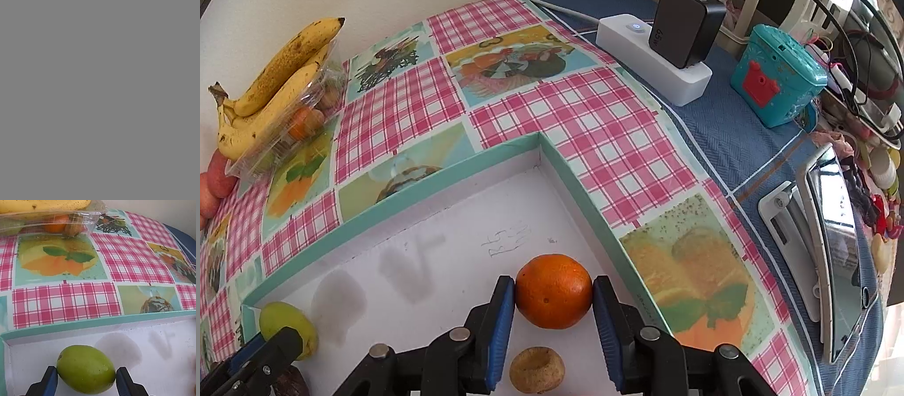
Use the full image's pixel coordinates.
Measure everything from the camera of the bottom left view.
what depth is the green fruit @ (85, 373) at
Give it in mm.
101mm

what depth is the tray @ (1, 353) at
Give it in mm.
103mm

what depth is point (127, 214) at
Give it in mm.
355mm

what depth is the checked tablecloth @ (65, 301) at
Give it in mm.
167mm

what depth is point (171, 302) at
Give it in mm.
225mm

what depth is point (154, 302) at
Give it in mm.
211mm

